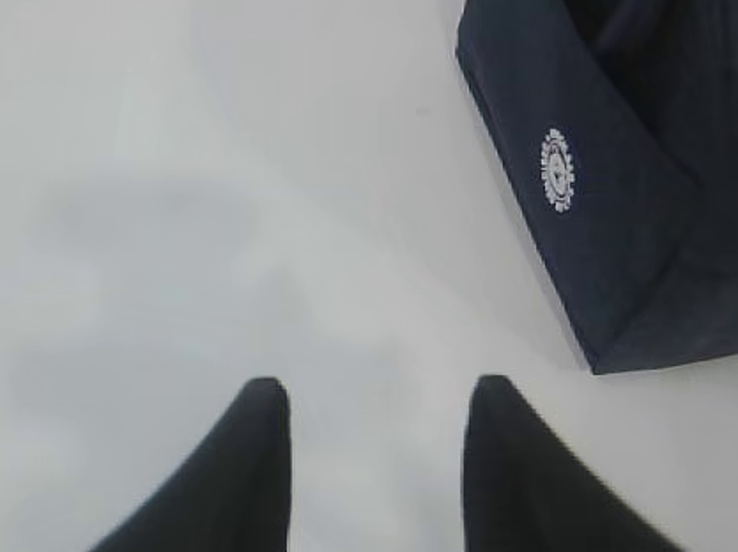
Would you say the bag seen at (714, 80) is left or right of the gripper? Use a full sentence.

Relative to the end effector, the bag seen at (714, 80) falls on the right.

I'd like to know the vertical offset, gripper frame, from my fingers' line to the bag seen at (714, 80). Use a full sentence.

Viewed through the wrist-mounted camera, the bag seen at (714, 80) is displaced vertically from the gripper's boresight by 2.2 cm up.

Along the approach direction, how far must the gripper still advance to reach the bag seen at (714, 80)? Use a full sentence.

Projected onto the approach axis, the distance from the fingertips to the bag seen at (714, 80) comes to 14.2 cm.

